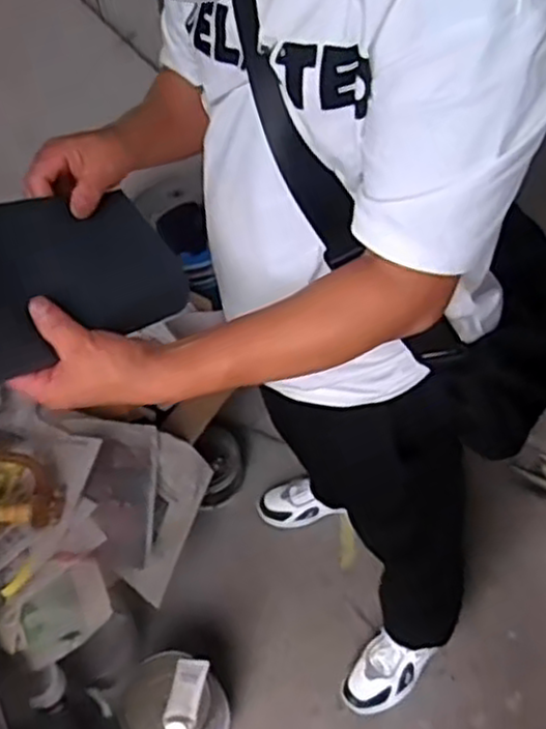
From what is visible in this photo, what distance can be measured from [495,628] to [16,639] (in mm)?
879

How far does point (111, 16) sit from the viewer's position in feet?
4.65

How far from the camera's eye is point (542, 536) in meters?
1.51

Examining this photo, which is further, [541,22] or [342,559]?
[342,559]

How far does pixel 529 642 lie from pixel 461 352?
0.95m

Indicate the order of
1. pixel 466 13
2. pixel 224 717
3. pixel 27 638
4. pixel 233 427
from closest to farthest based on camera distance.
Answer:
pixel 466 13 → pixel 27 638 → pixel 224 717 → pixel 233 427

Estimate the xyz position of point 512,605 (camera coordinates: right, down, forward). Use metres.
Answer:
(0.462, 0.463, 1.463)

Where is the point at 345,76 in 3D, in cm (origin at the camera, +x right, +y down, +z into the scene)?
(5.1, -20.1, 50.7)

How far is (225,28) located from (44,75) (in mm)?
911

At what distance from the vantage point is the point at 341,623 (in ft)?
4.85

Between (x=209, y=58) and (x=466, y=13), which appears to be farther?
(x=209, y=58)

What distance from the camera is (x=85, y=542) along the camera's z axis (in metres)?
1.18

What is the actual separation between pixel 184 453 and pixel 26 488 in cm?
28.9

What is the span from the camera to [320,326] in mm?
549

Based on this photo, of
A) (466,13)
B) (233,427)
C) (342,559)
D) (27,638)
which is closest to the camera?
(466,13)

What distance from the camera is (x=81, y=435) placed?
1293 mm

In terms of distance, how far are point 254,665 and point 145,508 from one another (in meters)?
0.40

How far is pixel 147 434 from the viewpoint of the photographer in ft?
4.49

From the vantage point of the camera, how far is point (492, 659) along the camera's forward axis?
1.42 metres

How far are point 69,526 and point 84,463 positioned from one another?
0.11 metres

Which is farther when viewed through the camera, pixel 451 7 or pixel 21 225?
pixel 21 225

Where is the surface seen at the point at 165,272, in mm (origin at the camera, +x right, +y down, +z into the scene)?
(-91, -78, 623)

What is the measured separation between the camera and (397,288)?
547mm
